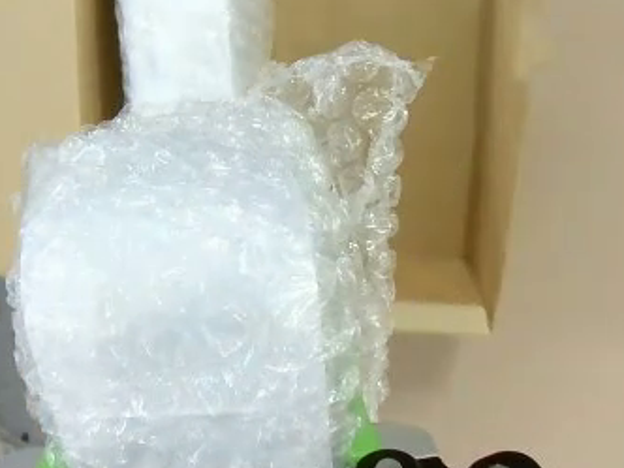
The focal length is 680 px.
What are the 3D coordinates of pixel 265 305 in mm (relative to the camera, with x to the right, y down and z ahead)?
(-6, 10, 98)

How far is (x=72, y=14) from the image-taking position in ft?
0.869

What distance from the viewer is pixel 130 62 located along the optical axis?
10.98 inches

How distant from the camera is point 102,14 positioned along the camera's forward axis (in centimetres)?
28.0

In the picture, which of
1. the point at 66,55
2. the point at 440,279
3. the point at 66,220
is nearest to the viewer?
the point at 66,220

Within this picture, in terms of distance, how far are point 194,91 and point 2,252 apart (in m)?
0.132

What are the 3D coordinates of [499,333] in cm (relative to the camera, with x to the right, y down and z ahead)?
(10.9, 5.7, 38.4)

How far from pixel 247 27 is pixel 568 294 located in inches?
9.09

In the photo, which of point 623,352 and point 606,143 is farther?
point 623,352

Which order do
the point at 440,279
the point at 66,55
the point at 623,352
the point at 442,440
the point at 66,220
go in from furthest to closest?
1. the point at 442,440
2. the point at 623,352
3. the point at 440,279
4. the point at 66,55
5. the point at 66,220

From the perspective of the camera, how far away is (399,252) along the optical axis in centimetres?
37.4

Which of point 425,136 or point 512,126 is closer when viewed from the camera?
point 512,126

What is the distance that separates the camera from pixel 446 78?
0.343 m

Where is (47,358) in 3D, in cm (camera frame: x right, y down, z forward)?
(-4.0, 2.0, 9.9)

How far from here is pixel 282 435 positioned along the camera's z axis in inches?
4.11

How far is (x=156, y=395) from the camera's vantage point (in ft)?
0.330

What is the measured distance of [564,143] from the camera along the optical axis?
347 mm

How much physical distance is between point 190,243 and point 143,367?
2.1 cm

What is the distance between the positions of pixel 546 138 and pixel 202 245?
29.2cm

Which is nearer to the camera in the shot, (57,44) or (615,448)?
(57,44)

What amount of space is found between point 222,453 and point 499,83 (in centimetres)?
24.4

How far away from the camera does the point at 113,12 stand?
286 millimetres

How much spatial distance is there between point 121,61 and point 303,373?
234 mm
